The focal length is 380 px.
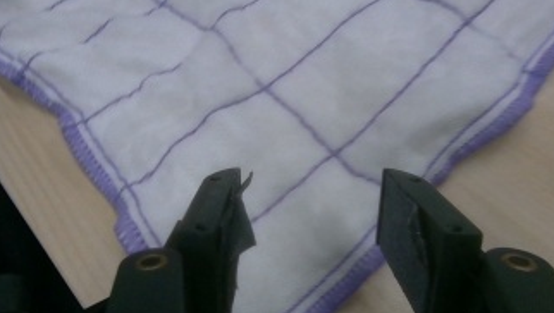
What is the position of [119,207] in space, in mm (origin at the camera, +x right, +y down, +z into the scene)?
(-63, 20, 148)

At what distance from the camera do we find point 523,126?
15.4cm

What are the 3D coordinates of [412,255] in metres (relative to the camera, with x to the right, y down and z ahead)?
(0.029, 0.021, 0.079)

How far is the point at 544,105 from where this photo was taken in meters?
0.157

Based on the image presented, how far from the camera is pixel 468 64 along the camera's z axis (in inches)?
6.69

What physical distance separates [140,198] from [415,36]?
0.474ft

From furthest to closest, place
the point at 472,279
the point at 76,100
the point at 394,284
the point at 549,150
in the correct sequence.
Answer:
1. the point at 76,100
2. the point at 549,150
3. the point at 394,284
4. the point at 472,279

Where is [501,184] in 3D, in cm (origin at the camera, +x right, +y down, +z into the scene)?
(8.6, 1.1, 14.3)

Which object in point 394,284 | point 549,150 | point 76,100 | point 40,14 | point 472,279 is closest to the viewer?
point 472,279

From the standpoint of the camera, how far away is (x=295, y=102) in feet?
0.546

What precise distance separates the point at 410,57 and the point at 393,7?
0.033m

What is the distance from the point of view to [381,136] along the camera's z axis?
0.156 metres

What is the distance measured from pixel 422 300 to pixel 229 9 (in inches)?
6.66

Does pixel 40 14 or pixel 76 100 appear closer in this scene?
pixel 76 100

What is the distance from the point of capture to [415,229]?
0.258 feet

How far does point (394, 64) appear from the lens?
0.173m

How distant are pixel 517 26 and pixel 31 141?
9.06 inches

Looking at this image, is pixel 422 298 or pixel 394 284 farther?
pixel 394 284

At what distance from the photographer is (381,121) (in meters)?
0.159

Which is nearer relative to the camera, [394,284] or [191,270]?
[191,270]

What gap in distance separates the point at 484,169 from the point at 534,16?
0.090 metres

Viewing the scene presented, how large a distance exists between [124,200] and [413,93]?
0.130m

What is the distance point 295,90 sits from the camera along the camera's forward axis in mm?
169
